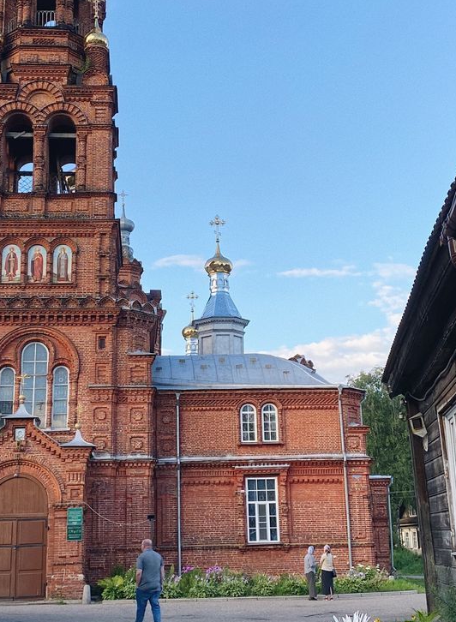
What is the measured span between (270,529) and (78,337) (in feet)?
29.0

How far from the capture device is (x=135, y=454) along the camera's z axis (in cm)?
2885

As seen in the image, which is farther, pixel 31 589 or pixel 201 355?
pixel 201 355

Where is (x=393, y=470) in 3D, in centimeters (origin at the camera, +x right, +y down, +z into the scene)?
(830, 799, 4632)

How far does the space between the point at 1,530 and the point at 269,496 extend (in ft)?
28.4

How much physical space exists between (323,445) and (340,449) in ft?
1.94

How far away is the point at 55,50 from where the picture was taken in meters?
31.8

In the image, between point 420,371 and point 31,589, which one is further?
point 31,589

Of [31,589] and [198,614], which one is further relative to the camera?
[31,589]

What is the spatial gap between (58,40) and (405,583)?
70.6 feet

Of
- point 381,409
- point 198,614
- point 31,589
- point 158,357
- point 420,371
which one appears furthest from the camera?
point 381,409

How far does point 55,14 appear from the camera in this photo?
3262 cm

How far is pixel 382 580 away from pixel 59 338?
1247 centimetres

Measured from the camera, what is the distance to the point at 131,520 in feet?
93.7

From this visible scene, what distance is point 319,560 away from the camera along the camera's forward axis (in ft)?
95.5

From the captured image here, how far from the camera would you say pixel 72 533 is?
26.8 metres

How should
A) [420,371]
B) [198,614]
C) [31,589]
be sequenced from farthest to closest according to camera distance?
[31,589] → [198,614] → [420,371]

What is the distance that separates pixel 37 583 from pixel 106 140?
14117 millimetres

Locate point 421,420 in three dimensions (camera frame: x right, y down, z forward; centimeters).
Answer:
(245, 138, 1169)

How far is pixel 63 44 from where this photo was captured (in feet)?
105

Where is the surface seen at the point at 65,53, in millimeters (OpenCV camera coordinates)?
(-5659, -8972, 31864)

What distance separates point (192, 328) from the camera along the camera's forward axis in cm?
5243

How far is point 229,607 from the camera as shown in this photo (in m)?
22.6
